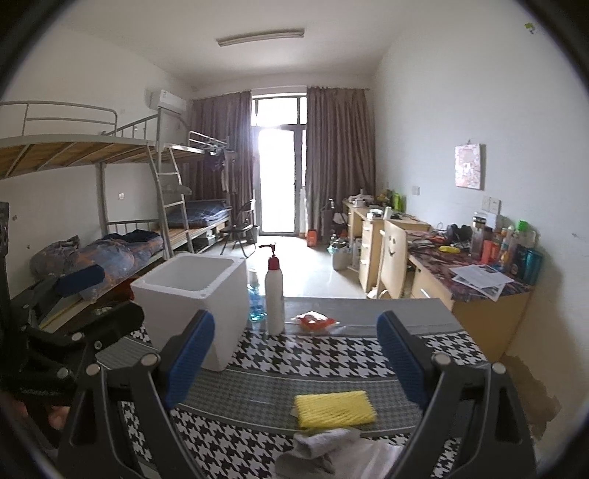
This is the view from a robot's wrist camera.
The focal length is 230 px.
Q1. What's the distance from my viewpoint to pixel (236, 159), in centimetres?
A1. 365.4

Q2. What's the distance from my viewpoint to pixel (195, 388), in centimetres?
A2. 31.0

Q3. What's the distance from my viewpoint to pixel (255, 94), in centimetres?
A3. 332.1

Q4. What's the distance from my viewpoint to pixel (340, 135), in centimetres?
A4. 343.6

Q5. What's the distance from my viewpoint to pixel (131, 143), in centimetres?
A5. 133.2

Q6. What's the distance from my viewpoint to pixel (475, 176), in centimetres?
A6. 104.0

